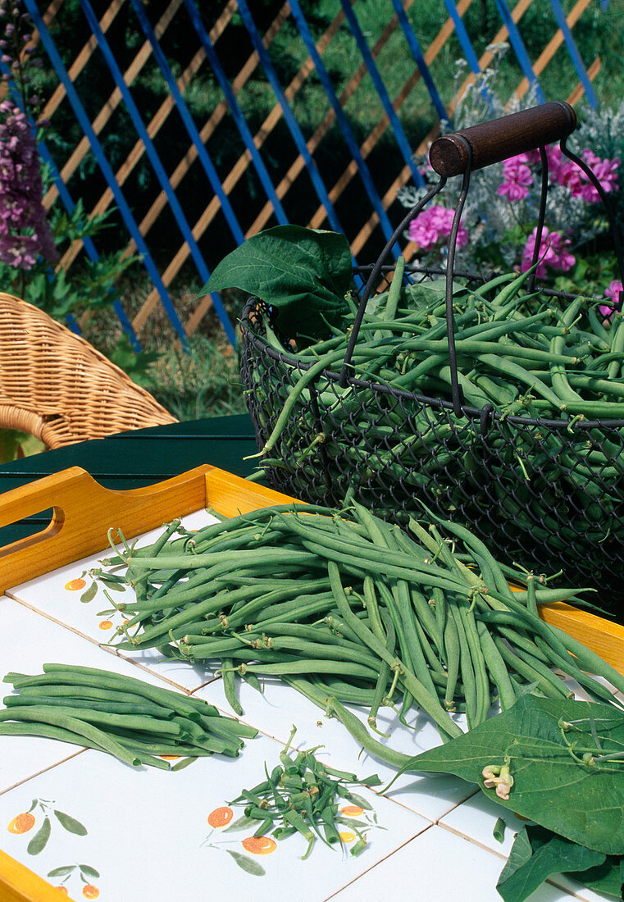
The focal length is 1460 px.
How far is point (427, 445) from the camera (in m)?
0.987
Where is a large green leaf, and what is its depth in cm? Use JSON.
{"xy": [291, 276], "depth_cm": 114.4}
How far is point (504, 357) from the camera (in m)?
1.024
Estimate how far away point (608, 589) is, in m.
0.975
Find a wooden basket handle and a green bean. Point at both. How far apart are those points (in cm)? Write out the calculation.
Wooden basket handle: pixel (501, 138), depth ≈ 99.3 cm
Green bean: pixel (389, 658), depth ≈ 88.4 cm
Offset in the image plane ≈ 34.8 cm
Depth offset = 99.3 − 88.4 = 10.9 cm
Distance = √(offset in the image plane² + depth offset²) = √(34.8² + 10.9²) = 36.5 cm
